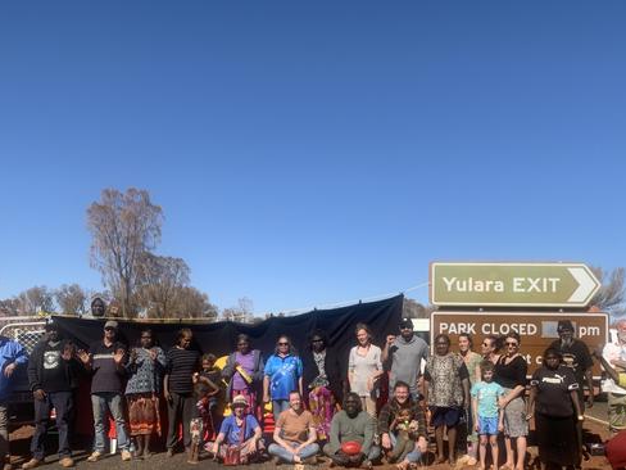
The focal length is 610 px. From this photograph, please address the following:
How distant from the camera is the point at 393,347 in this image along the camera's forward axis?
30.1 ft

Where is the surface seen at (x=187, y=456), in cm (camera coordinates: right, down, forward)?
(-177, 316, 887)

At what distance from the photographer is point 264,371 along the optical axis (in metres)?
9.23

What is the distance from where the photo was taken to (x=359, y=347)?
9176 millimetres

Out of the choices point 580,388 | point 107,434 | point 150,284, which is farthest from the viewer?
point 150,284

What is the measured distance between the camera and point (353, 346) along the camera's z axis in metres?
10.0

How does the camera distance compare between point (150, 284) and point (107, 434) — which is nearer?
point (107, 434)

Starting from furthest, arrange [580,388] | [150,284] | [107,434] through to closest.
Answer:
[150,284], [107,434], [580,388]

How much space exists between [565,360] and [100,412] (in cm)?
644

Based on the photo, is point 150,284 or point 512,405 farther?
point 150,284

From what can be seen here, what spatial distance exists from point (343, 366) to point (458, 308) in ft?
7.25

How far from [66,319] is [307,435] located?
13.9 feet

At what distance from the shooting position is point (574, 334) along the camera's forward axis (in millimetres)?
8623

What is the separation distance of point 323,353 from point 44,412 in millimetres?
4010

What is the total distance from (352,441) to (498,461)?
197 cm

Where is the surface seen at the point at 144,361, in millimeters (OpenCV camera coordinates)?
(-2454, 1849, 9132)

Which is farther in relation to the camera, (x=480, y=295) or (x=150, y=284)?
(x=150, y=284)

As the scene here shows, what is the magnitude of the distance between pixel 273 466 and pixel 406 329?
269 centimetres

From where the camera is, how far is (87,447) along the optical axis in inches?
379

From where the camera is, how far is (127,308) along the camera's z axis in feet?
120

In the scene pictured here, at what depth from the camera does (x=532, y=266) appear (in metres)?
10.1

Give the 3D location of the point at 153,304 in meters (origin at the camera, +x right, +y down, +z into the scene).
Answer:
(-8.59, 3.79, 33.76)

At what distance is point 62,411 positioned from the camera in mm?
8680
